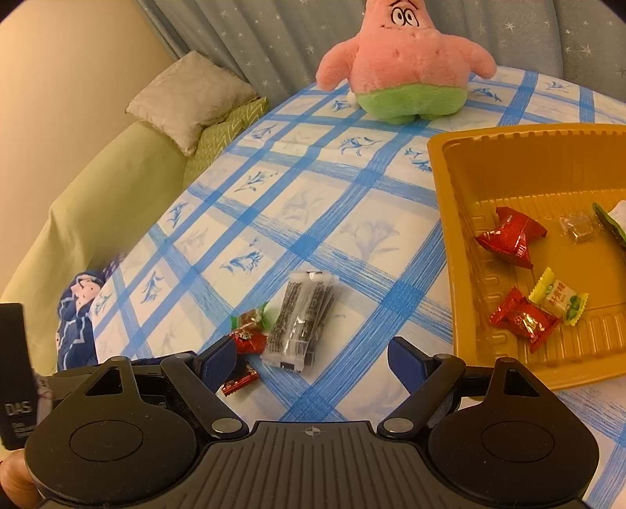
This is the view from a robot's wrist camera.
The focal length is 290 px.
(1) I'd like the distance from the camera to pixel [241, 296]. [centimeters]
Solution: About 30 cm from the camera.
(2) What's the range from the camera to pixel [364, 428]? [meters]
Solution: I'd say 0.06 m.
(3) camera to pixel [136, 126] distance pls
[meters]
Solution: That's 1.01 m.
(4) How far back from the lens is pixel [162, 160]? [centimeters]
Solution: Looks like 109 cm.
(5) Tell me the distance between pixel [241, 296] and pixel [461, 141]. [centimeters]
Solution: It's about 26 cm.
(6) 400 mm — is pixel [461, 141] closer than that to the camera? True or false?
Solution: True.
